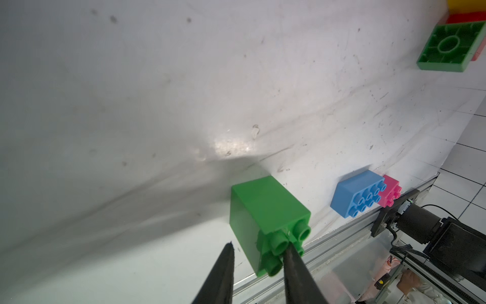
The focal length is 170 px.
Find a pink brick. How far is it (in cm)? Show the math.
Location: (390, 194)
Edge pixels: (386, 206), (393, 179)
Apparent span = sqrt((393 - 386)**2 + (206 - 179)**2) = 28 px
True span ~ 3.9 cm
Distance = focal length * true span / apparent span = 170 * 3.9 / 28 = 23.7 cm
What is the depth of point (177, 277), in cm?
11.6
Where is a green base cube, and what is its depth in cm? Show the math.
Location: (448, 50)
Edge pixels: (451, 23), (451, 71)
Apparent span = 71 - 23 = 48 px
True span ~ 4.0 cm
Distance = focal length * true span / apparent span = 170 * 4.0 / 48 = 14.2 cm
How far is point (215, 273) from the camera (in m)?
0.07
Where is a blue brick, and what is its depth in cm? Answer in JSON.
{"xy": [357, 191], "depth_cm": 17.5}
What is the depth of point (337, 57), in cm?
10.4
